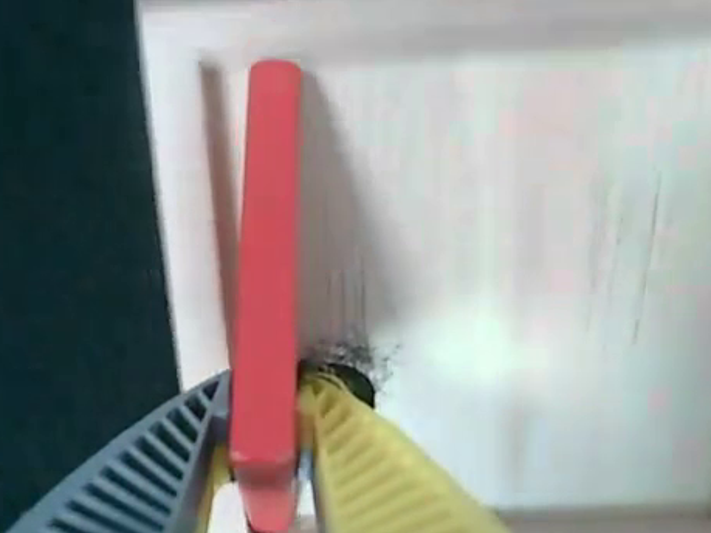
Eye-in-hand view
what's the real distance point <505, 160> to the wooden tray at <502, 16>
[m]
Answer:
0.023 metres
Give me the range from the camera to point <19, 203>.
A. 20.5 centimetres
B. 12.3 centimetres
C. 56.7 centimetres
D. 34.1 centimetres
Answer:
B. 12.3 centimetres
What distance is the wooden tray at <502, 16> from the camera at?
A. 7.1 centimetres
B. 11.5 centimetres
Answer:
B. 11.5 centimetres
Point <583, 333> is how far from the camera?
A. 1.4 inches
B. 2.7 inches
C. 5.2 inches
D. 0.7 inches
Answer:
C. 5.2 inches
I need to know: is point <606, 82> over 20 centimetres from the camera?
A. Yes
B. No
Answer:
B. No
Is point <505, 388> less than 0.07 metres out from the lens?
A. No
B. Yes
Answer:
A. No
